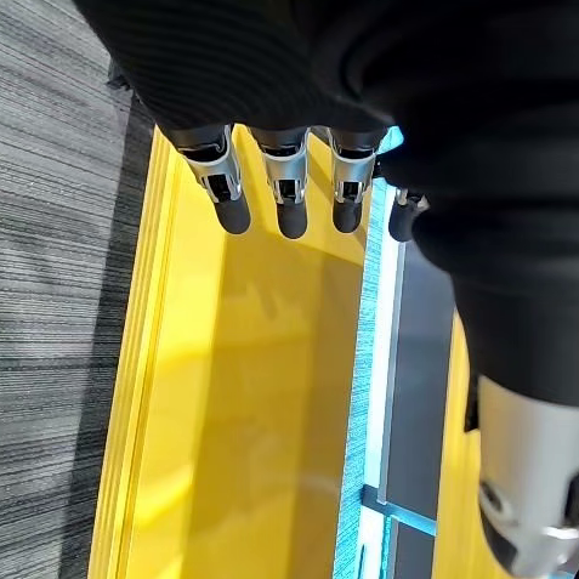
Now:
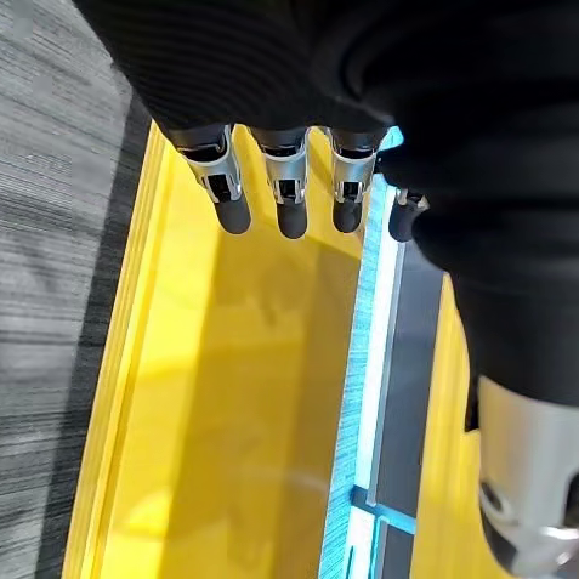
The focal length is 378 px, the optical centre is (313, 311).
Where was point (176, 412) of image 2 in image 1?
[190, 434]
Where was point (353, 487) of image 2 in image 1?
[363, 486]
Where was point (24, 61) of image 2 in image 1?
[21, 87]
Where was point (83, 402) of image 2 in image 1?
[96, 422]
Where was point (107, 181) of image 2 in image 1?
[109, 201]
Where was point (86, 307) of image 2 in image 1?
[95, 329]
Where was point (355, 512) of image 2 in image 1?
[365, 511]
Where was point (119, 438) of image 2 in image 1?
[136, 466]
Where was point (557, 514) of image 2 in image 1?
on the gripper
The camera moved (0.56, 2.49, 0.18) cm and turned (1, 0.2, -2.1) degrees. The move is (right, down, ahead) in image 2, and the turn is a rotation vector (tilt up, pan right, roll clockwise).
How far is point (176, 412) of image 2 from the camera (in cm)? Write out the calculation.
Same point in image 1: (190, 434)
Lens distortion: small
Corrected for the turn = (190, 434) rotated by (-1, -0.2, 2.1) degrees = (183, 437)
Disparity in y = 437 - 412 = 25 px
Pixels from centre = 437 - 311 = 126 px
Depth = (focal length * move down - pixels from centre * move ahead) / disparity = (378 * 2.49 - 126 * 0.18) / 25 = (941.22 - 22.68) / 25 = 918.54 / 25 = 36.7 cm
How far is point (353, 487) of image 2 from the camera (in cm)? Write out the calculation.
Same point in image 1: (363, 486)
Lens distortion: small
Corrected for the turn = (363, 486) rotated by (-1, -0.2, 2.1) degrees = (355, 496)
Disparity in y = 496 - 487 = 9 px, too small to triangulate
Depth by eye: about 98.4 cm
